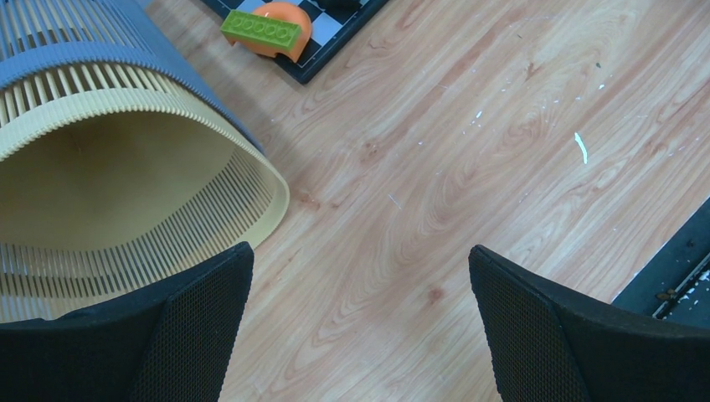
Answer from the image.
TCP to the green block at column 254, row 28 along tool axis: 34.2 cm
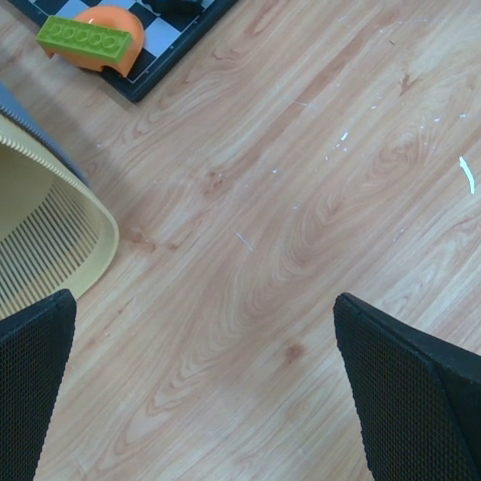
TCP to the green block at column 77, row 37 along tool axis: 34.3 cm
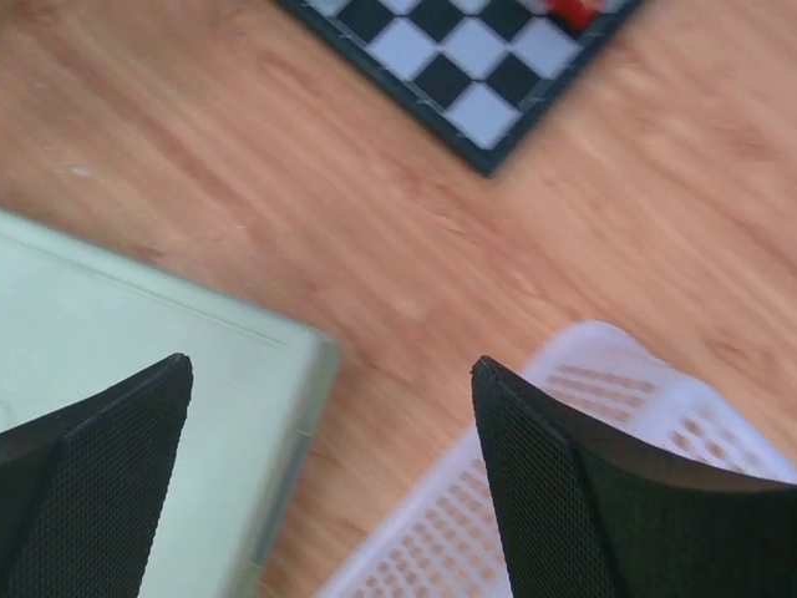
TCP to the white basket at column 431, row 553 along tool axis: 1.2 cm
